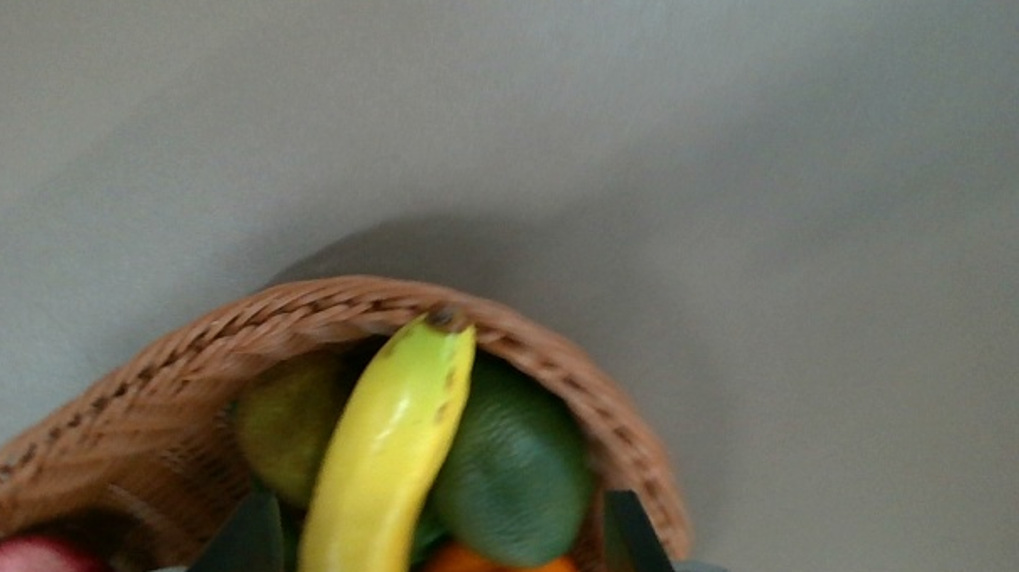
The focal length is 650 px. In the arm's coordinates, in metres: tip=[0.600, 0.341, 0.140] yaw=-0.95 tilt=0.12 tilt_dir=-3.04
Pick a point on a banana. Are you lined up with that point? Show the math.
Banana: at (396, 428)
Where the gripper would land: (459, 420)
Gap right in the image ≈ -0.019 m
Gap up in the image ≈ 0.003 m
Image right, in the arm's axes = (cos(yaw), sin(yaw)) = (cos(-0.95), sin(-0.95)) = (0.582, -0.813)
Image up, in the arm's axes = (-sin(yaw), cos(yaw)) = (0.813, 0.582)
Move = gap right × image right + gap up × image up = -0.019 × (0.582, -0.813) + 0.003 × (0.813, 0.582) = (-0.009, 0.017) m
Target = tip + move = (0.600, 0.341) + (-0.009, 0.017) = (0.591, 0.358) m
Distance to move = √((-0.009)² + 0.017²) = 0.019 m
Lined up (within 0.02 m)? 0.019 < 0.02, so yes
